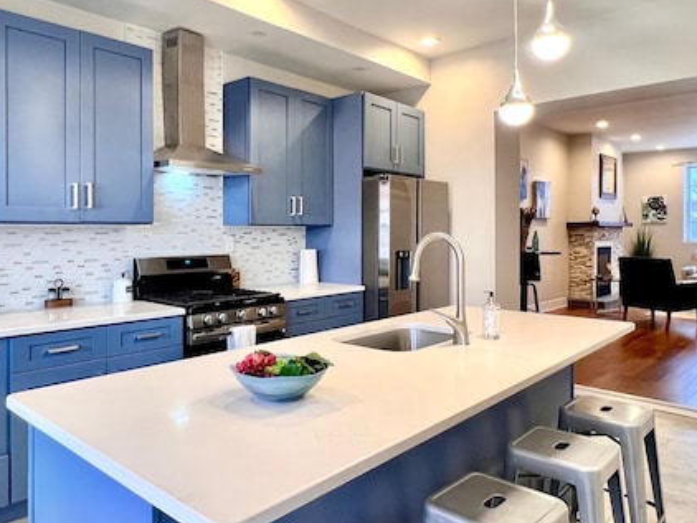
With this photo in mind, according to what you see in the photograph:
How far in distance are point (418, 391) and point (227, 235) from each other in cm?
276

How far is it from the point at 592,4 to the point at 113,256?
142 inches

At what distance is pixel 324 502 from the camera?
144 centimetres

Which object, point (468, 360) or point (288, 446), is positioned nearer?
point (288, 446)

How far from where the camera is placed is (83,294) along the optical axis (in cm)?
319

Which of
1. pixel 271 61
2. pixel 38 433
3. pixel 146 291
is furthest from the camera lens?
pixel 271 61

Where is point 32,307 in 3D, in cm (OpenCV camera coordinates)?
(-178, 26, 295)

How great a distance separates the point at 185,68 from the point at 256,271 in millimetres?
1623

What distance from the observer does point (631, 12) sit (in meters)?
3.92

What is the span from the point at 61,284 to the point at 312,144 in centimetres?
217

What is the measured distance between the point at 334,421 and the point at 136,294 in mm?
2478

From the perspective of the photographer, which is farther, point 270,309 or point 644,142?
point 644,142

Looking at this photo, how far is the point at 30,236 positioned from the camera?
116 inches

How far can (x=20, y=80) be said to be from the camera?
259 cm

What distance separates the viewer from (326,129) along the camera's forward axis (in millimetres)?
4483

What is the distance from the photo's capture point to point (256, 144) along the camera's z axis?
3893 mm

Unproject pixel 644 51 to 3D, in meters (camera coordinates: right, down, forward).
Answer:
(2.00, -1.44, 3.88)

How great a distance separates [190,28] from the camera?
11.4 ft

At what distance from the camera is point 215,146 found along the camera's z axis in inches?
155

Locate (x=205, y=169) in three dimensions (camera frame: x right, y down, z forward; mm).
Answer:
(-914, -592, 3407)

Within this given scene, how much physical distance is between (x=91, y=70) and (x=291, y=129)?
1.61 metres

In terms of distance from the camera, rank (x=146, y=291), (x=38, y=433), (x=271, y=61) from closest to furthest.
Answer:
(x=38, y=433) < (x=146, y=291) < (x=271, y=61)

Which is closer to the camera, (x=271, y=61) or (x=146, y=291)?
(x=146, y=291)
